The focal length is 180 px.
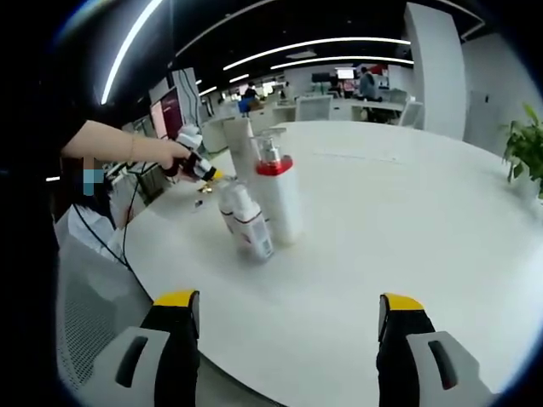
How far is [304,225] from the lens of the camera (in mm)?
298

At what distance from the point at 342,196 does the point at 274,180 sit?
0.19m

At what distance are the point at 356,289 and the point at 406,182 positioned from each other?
0.996ft

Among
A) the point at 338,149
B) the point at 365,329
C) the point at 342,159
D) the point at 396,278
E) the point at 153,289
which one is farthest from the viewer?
the point at 338,149

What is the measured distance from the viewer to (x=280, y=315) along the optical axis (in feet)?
0.59

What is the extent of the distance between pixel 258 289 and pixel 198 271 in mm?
111

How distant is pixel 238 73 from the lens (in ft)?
14.48

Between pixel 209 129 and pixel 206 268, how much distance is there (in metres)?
3.75

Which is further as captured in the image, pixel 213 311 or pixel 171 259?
pixel 171 259

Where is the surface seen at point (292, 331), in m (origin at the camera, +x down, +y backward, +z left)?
(0.140, -0.159, -0.021)

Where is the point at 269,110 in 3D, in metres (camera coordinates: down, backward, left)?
(-1.419, -2.469, 0.042)

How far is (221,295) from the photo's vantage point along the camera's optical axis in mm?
215

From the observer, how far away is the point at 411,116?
1.24 metres

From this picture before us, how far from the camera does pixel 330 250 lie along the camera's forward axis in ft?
0.79

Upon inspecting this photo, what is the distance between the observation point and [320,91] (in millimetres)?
4345

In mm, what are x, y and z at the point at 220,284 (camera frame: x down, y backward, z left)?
(115, -231, 75)

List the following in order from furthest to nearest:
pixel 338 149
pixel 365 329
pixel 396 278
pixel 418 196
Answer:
pixel 338 149 > pixel 418 196 > pixel 396 278 > pixel 365 329

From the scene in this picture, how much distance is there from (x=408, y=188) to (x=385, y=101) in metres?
3.39

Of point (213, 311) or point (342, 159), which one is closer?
point (213, 311)

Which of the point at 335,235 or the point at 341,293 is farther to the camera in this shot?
the point at 335,235

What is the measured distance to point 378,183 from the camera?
35.2 centimetres

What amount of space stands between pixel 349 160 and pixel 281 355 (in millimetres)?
488

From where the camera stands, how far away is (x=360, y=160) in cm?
46.0
